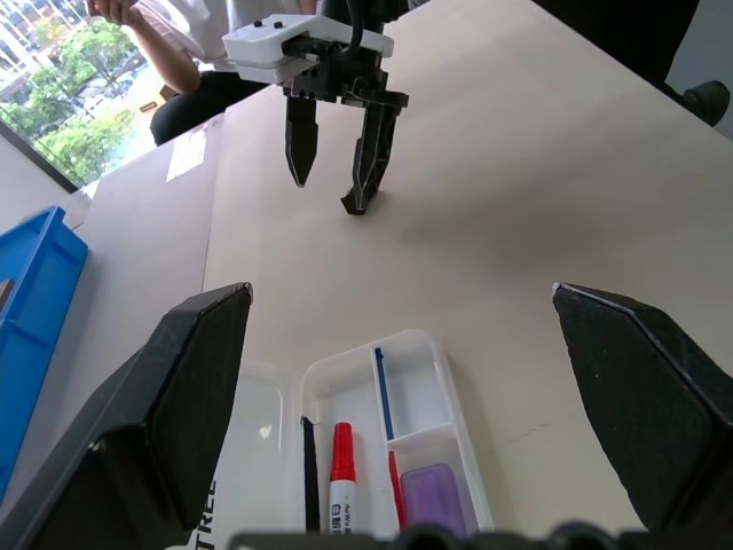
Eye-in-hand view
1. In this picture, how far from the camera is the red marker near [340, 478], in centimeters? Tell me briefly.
Somewhere near 22.9 cm.
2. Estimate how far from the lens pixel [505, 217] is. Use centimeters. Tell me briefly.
Roughly 30.4 cm from the viewpoint.
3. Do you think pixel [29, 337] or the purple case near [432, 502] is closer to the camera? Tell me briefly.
The purple case near [432, 502], by the look of it.
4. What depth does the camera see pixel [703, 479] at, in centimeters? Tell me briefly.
I'd say 6.1 cm.
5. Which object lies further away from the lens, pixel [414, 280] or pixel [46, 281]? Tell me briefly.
Pixel [46, 281] is deeper.
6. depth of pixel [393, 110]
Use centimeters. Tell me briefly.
30.1 cm or so.
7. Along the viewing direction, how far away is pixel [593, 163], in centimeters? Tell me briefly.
It's 30.1 cm away.
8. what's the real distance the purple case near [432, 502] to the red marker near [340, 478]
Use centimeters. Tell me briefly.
Straight line: 5.0 cm.
